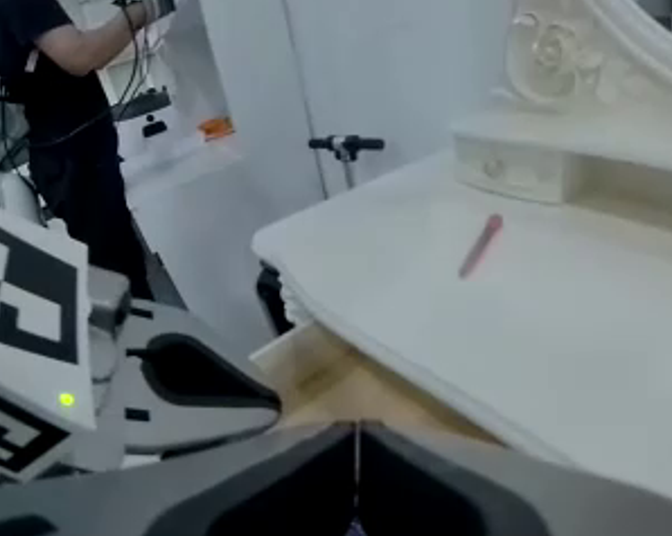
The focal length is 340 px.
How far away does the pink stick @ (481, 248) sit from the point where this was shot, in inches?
13.6
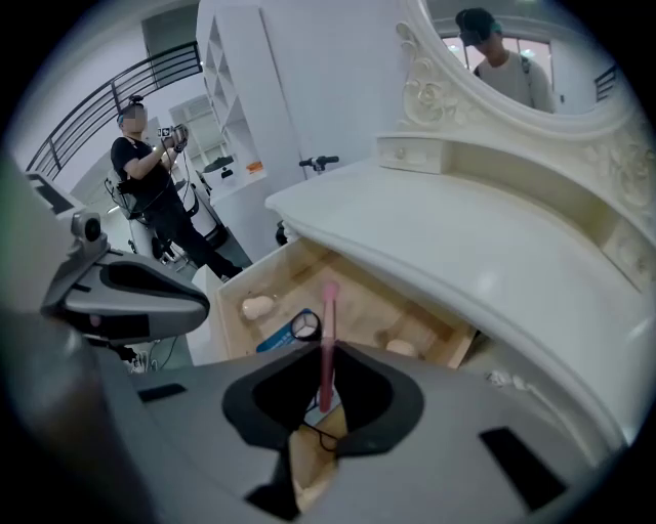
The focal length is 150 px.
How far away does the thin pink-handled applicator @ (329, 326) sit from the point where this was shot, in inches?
5.0
